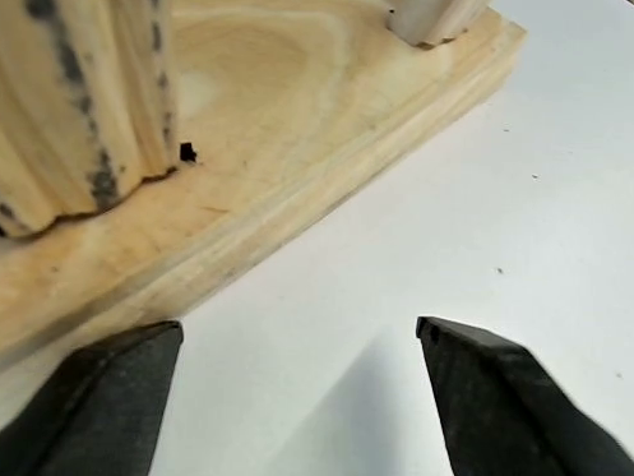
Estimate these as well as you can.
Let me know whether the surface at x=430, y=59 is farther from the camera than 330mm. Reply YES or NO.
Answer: NO
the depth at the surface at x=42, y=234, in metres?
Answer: It's 0.084m away.
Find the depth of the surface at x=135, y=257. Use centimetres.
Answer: About 8.5cm from the camera.
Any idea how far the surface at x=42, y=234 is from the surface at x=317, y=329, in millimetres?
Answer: approx 72mm
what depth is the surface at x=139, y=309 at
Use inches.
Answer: It's roughly 3.5in from the lens.
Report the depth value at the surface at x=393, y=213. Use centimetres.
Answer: 14.9cm from the camera.
